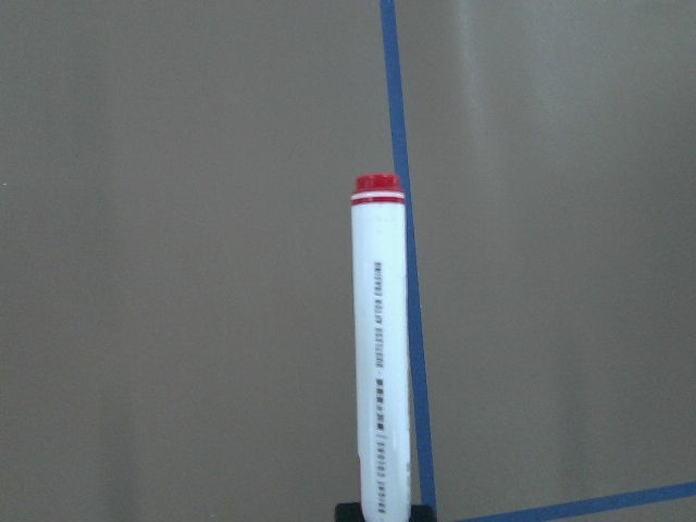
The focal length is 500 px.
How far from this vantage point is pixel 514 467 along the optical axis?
1.132 feet

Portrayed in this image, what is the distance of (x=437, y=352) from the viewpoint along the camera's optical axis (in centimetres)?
34.2

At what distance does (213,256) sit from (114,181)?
3.02 inches

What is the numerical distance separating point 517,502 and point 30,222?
364mm

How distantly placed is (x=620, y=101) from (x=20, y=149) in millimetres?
414

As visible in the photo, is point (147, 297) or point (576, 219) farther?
point (576, 219)

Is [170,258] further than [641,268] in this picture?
No

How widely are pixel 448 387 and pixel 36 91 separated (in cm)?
32.5

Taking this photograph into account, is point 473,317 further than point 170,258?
Yes

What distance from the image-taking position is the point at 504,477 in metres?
0.34

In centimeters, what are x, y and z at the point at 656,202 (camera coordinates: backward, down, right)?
(-37.6, -4.5, 23.0)

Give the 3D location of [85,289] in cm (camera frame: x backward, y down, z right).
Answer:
(-31.0, 1.6, -16.1)

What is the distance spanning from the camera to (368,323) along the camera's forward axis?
0.13 meters

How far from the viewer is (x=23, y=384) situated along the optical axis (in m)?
0.30

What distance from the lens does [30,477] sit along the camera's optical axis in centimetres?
29.8

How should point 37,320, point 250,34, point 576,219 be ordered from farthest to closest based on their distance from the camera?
1. point 576,219
2. point 250,34
3. point 37,320

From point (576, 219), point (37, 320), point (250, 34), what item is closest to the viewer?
point (37, 320)

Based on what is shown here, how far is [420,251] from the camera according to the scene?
34.5cm

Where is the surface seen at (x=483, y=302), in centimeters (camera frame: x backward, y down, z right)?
(-34.9, 2.8, 9.4)

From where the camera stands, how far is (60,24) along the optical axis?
1.041 ft

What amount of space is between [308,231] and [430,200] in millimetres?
87

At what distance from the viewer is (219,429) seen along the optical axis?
1.040 feet

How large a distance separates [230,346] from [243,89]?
168 mm
